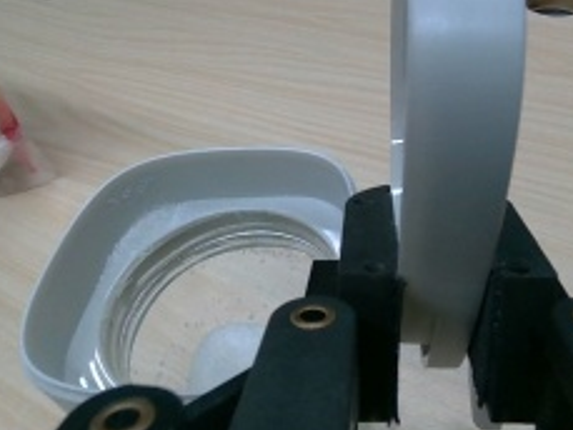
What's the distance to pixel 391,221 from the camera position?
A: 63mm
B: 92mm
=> B
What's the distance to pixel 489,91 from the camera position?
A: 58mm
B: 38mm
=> A
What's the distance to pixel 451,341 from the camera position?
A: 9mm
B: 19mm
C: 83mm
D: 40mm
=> C
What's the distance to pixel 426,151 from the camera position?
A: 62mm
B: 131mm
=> A
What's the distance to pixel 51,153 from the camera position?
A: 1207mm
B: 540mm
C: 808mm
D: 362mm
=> D
